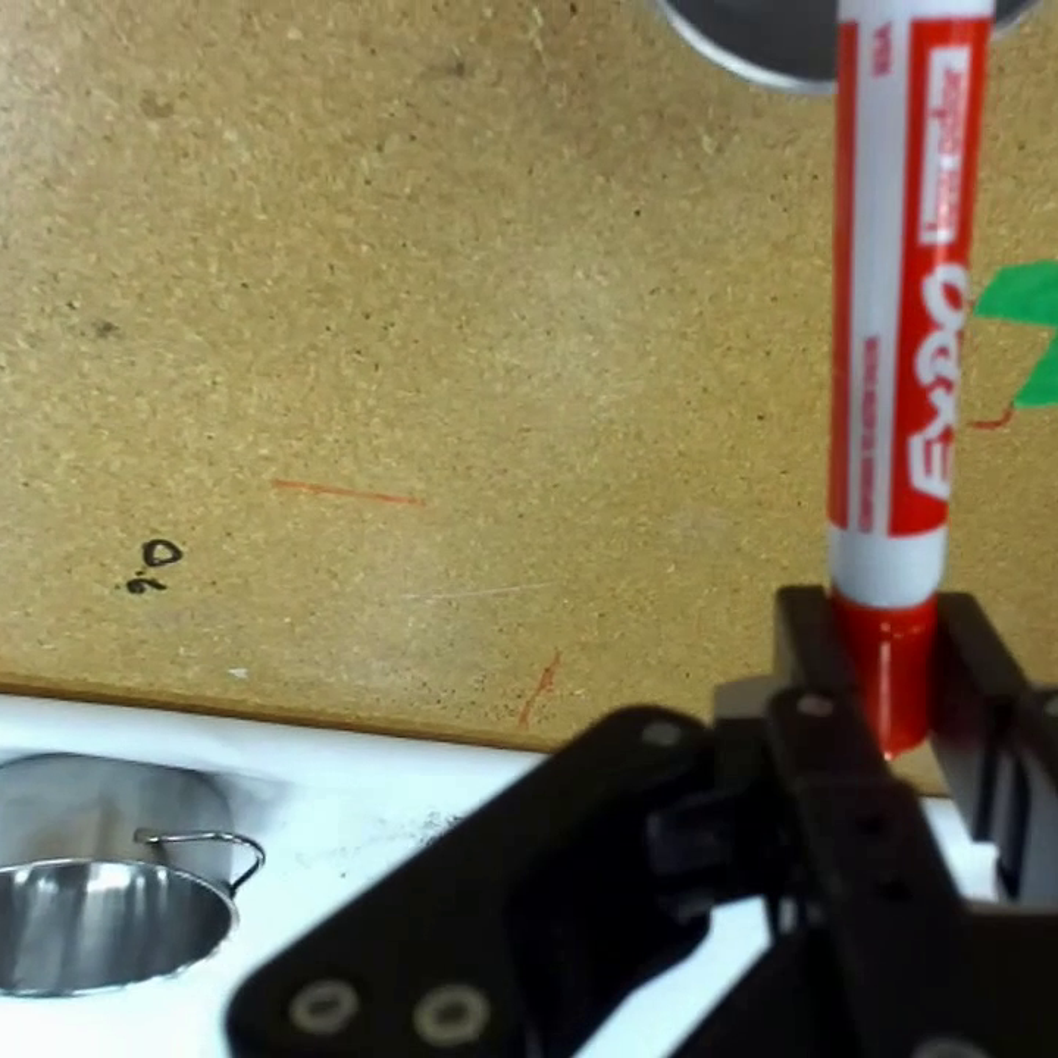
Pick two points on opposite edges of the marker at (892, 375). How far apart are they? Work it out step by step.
Real size: about 1.6 cm
Opposite edges: (834, 373), (957, 379)
Size in the image = sqrt((957 - 834)^2 + (379 - 373)^2) = 123 px
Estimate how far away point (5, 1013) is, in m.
0.575
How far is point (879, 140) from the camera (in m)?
0.129
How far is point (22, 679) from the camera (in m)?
0.404
